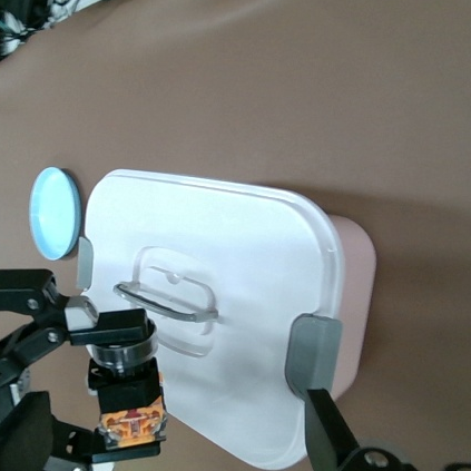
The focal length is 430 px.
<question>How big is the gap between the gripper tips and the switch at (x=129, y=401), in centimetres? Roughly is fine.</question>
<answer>6 cm</answer>
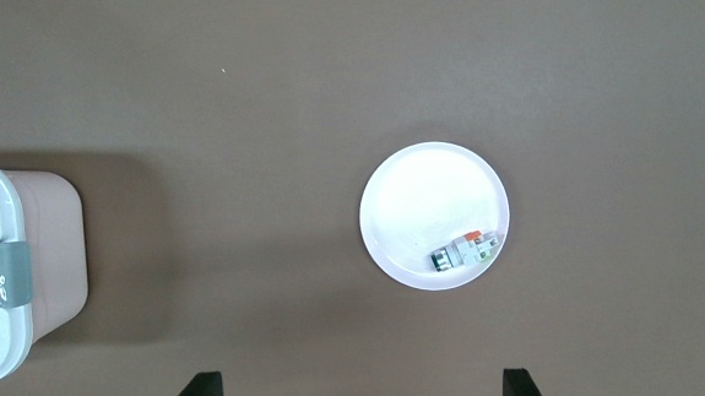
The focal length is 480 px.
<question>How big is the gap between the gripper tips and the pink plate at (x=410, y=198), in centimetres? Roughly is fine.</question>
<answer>44 cm</answer>
